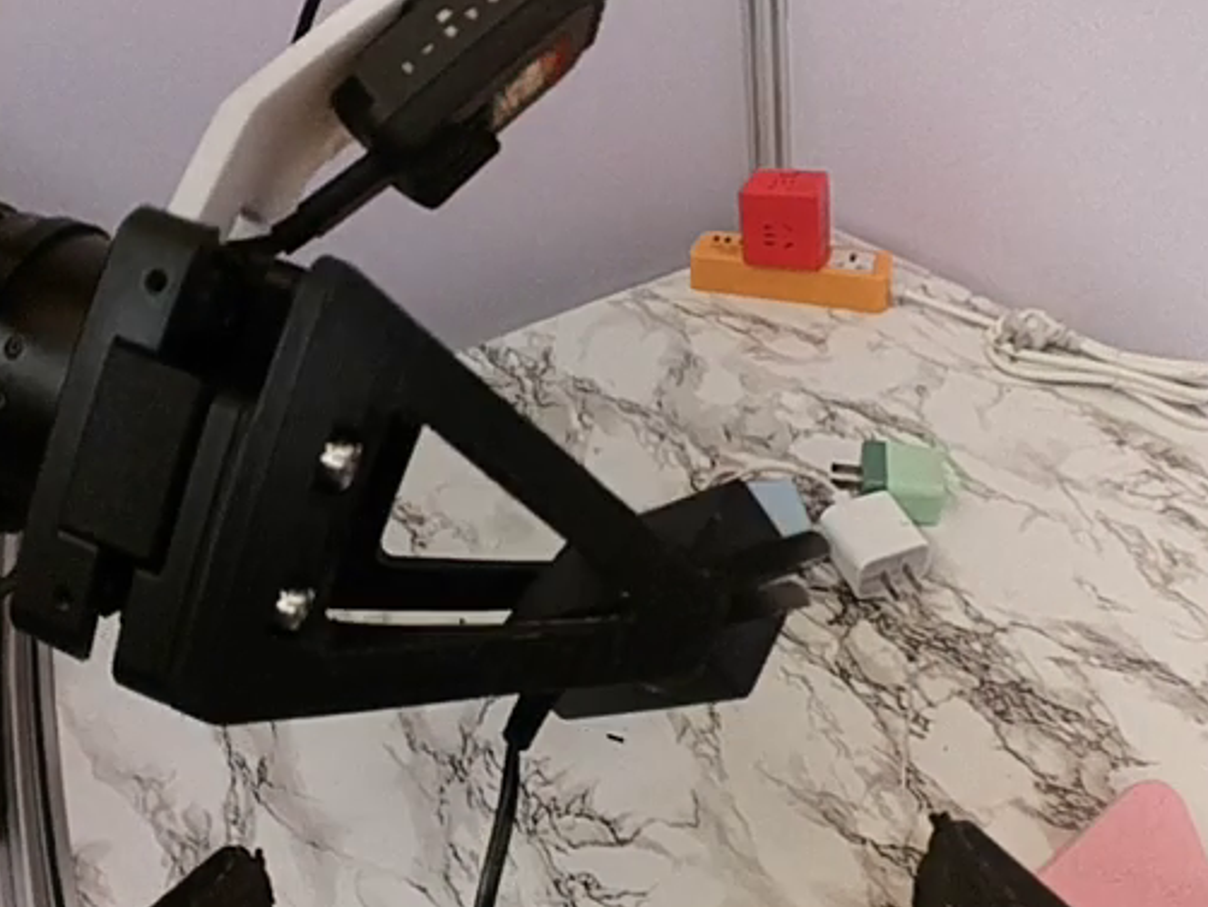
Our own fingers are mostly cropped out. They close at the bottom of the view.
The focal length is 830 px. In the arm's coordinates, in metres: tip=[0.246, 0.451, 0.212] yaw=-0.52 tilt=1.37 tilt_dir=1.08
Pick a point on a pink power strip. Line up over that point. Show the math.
Pink power strip: at (1137, 876)
Where the gripper would land: below the image
Offset right in the image ≈ 0.169 m
Offset up in the image ≈ 0.044 m
Image right, in the arm's axes = (cos(yaw), sin(yaw)) = (cos(-0.52), sin(-0.52)) = (0.868, -0.497)
Image up, in the arm's axes = (-sin(yaw), cos(yaw)) = (0.497, 0.868)
Move = offset right × image right + offset up × image up = 0.169 × (0.868, -0.497) + 0.044 × (0.497, 0.868) = (0.169, -0.046) m
Target = tip + move = (0.246, 0.451) + (0.169, -0.046) = (0.415, 0.405) m
Length of the move = √(0.169² + (-0.046)²) = 0.175 m
Lined up already (within 0.02 m)? 0.175 ≥ 0.02, so no
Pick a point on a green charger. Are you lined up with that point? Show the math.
Green charger: at (901, 470)
Where the gripper would land: below the image
Offset right in the image ≈ 0.151 m
Offset up in the image ≈ 0.286 m
Image right, in the arm's axes = (cos(yaw), sin(yaw)) = (cos(-0.52), sin(-0.52)) = (0.868, -0.497)
Image up, in the arm's axes = (-sin(yaw), cos(yaw)) = (0.497, 0.868)
Move = offset right × image right + offset up × image up = 0.151 × (0.868, -0.497) + 0.286 × (0.497, 0.868) = (0.273, 0.173) m
Target = tip + move = (0.246, 0.451) + (0.273, 0.173) = (0.519, 0.624) m
Length of the move = √(0.273² + 0.173²) = 0.323 m
Lined up (within 0.02 m)? 0.323 ≥ 0.02, so no
